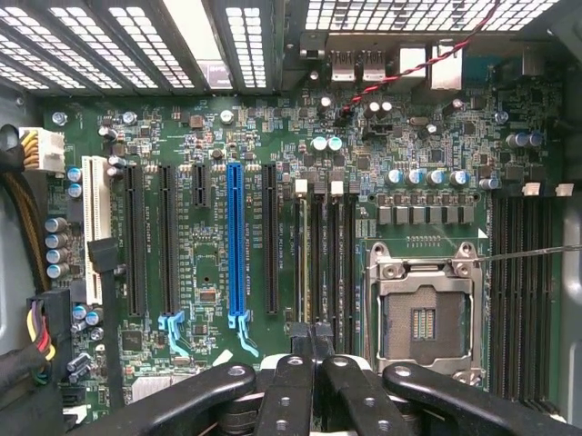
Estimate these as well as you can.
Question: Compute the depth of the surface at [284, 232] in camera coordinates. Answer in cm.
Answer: 22.2 centimetres.

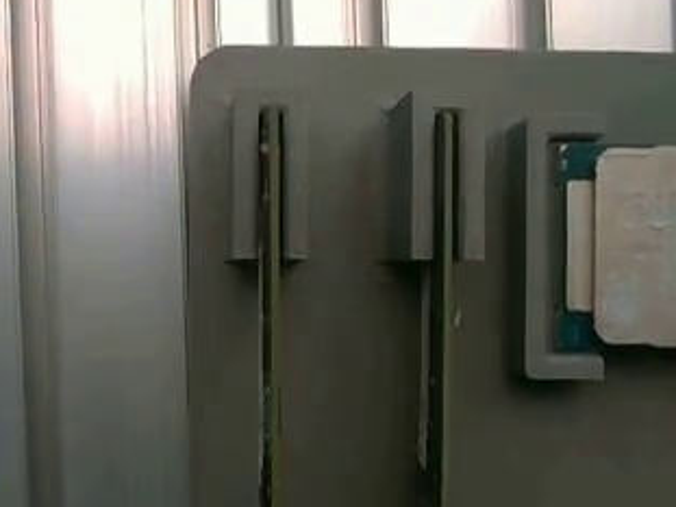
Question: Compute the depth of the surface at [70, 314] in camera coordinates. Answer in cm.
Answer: 19.3 centimetres.

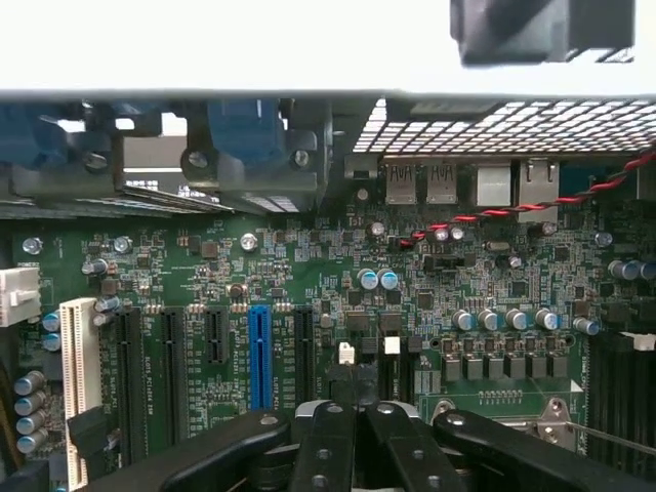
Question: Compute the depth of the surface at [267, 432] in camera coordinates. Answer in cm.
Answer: 9.1 centimetres.

